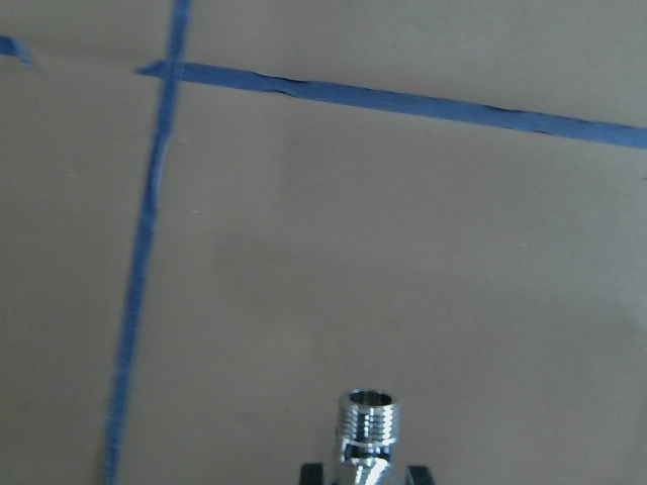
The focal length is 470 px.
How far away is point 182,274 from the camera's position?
245 millimetres

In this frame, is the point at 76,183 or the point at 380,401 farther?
the point at 76,183

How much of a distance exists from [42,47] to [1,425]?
0.679ft

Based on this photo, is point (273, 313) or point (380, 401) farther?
point (273, 313)

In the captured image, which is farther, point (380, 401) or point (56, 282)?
point (56, 282)

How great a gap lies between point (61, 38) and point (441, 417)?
0.28m

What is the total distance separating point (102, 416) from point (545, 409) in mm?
228

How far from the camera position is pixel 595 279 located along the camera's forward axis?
22.8cm

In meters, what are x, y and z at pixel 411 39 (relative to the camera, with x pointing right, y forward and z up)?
(0.044, 0.235, 0.101)

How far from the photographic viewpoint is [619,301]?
22.7 cm

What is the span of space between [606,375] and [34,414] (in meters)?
0.30

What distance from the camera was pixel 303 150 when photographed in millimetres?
240

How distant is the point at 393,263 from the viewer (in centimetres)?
23.6

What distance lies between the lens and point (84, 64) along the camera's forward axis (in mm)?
249

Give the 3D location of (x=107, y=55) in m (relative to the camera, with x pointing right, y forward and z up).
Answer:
(-0.115, 0.248, 0.099)

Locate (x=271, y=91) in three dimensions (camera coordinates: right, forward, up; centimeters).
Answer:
(-2.7, 24.1, 7.7)

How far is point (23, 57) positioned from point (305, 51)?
0.506 feet

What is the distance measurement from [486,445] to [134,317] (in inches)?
7.53

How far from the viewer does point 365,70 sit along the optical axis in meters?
0.24

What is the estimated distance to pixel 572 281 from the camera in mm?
229

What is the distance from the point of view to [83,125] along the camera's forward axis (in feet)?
0.82
